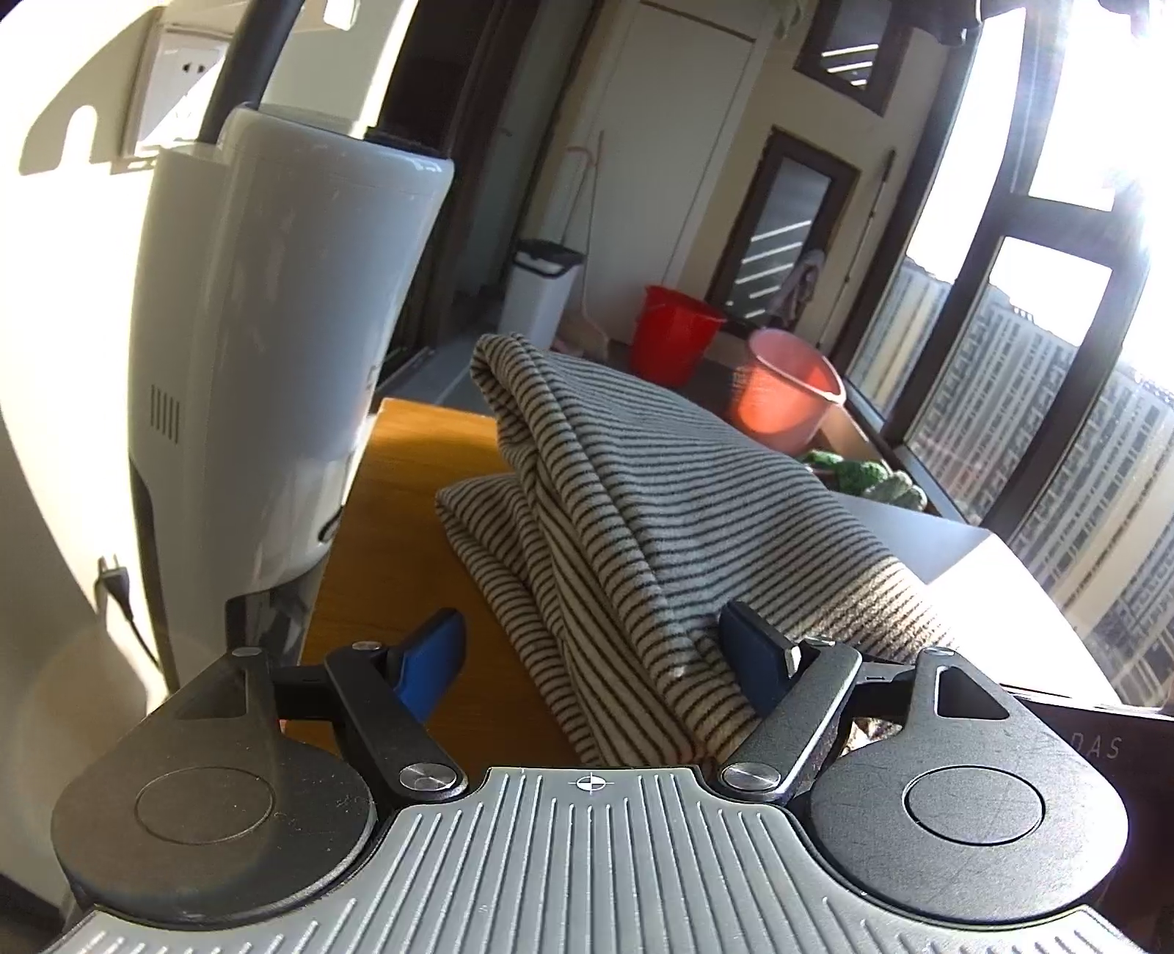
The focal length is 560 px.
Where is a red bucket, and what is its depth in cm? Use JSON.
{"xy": [671, 331], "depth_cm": 203.7}
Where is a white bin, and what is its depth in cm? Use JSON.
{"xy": [542, 283], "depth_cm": 173.6}
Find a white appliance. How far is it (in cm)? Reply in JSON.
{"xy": [271, 331], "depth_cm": 19.1}
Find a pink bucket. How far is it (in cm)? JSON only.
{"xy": [789, 390], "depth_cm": 181.4}
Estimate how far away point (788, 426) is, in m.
1.88
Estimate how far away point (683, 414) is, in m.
0.20
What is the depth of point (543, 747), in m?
0.16
